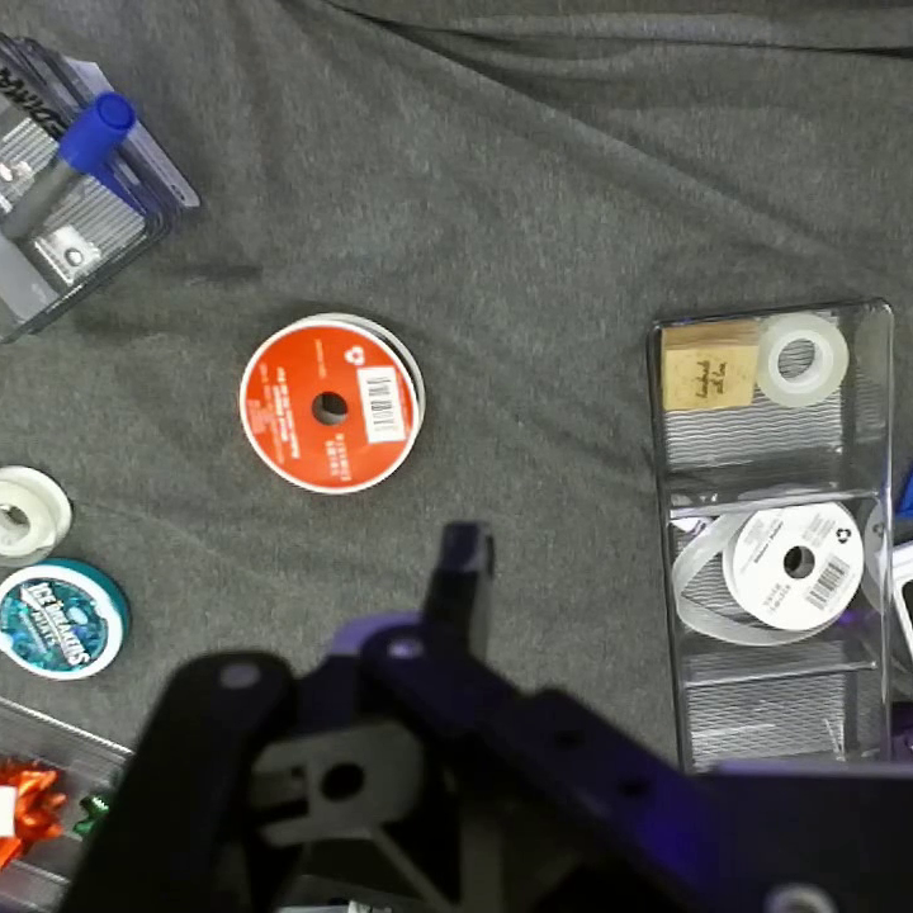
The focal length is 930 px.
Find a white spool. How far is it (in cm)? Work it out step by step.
Pixel: (798, 391)
Edge pixels: (803, 313), (803, 406)
Size in pixels = 406 − 313 = 93 px
Actual size ≈ 5.3 cm
Distance from the camera = focal length × actual size ÷ size in pixels = 930 × 5.3 ÷ 93 = 53.0 cm
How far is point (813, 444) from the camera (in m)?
0.555
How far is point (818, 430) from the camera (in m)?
0.552
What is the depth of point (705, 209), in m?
0.507
